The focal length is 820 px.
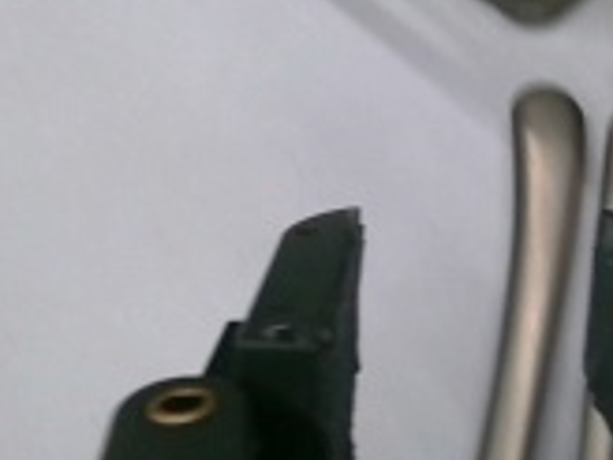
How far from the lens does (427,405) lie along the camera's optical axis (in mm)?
171

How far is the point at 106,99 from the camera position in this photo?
237 mm

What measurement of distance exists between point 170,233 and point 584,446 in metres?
0.111

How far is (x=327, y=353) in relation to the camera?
72 millimetres

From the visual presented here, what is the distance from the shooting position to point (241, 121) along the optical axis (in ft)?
0.730

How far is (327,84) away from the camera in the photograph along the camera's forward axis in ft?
0.732

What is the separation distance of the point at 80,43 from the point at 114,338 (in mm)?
101

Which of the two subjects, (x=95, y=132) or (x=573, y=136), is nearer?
(x=573, y=136)

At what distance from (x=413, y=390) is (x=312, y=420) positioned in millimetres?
105

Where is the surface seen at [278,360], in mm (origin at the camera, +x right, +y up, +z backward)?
(-2, -11, -72)

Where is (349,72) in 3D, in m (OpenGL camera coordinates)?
(0.012, 0.043, -0.223)

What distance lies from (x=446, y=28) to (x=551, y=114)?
44 mm

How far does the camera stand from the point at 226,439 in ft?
0.217

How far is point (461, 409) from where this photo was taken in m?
0.169

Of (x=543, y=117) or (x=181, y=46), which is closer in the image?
(x=543, y=117)

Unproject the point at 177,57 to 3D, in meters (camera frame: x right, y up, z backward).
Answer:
(-0.037, 0.050, -0.240)

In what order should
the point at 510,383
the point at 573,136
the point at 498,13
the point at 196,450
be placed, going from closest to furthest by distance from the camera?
the point at 196,450, the point at 510,383, the point at 573,136, the point at 498,13

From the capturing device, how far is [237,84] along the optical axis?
0.753ft

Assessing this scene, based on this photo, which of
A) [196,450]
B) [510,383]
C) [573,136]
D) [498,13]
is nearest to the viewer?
[196,450]

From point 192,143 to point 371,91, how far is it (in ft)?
0.164

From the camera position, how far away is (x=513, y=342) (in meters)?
0.172

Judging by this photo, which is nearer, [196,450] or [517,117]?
[196,450]
